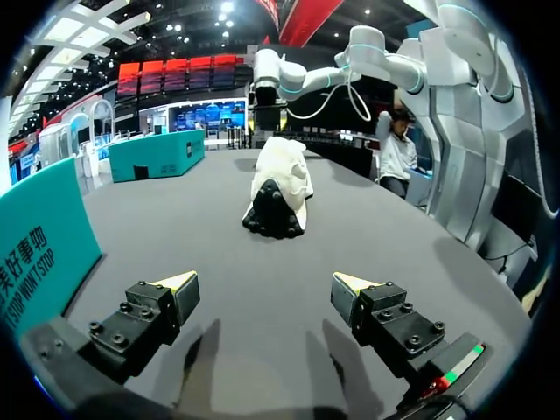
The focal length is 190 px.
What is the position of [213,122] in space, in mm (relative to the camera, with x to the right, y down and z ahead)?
(-1765, -2578, 4899)

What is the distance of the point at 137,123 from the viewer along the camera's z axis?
4016 millimetres

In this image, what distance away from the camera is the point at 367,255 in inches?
8.34

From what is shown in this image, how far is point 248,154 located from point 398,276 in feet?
2.863

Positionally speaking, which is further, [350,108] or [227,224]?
[350,108]

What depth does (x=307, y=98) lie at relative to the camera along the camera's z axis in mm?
2304

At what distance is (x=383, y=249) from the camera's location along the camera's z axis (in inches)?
8.64

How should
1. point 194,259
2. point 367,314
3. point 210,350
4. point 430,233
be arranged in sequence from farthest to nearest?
point 430,233 > point 194,259 > point 210,350 > point 367,314

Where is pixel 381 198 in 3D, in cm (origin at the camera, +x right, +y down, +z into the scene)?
(27.6, -2.6, 40.9)

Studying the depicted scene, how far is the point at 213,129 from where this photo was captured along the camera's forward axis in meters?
5.004

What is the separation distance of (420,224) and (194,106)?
5.852 meters

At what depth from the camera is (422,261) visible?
188 mm

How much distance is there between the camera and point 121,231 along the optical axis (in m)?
0.234

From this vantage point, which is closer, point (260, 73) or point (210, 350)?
point (210, 350)

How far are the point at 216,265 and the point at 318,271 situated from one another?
0.112 meters

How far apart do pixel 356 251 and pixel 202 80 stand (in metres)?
5.721

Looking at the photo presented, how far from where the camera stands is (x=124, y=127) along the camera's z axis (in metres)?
3.841

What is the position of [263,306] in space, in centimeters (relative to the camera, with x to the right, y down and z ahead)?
(-0.8, 8.6, 14.7)

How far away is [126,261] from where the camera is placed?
176mm

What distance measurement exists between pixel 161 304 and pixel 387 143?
1.937m

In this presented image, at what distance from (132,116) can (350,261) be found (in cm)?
626.6

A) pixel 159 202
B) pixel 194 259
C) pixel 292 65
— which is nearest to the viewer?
pixel 194 259

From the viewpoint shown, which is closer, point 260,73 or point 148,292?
point 148,292
